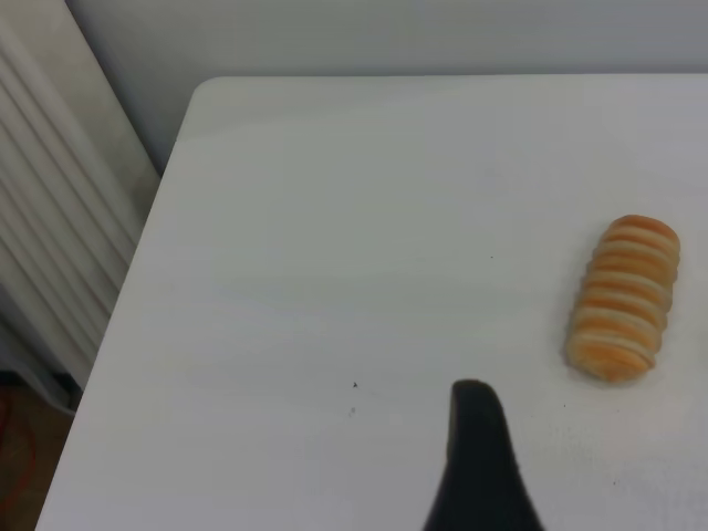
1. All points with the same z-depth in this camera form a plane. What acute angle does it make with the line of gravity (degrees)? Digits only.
53
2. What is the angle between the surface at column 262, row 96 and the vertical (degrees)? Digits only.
90
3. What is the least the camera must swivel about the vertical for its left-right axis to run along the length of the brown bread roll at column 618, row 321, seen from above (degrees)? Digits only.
64
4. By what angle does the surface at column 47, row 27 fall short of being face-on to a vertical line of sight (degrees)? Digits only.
87
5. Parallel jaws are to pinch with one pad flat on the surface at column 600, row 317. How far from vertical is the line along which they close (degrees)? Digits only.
19
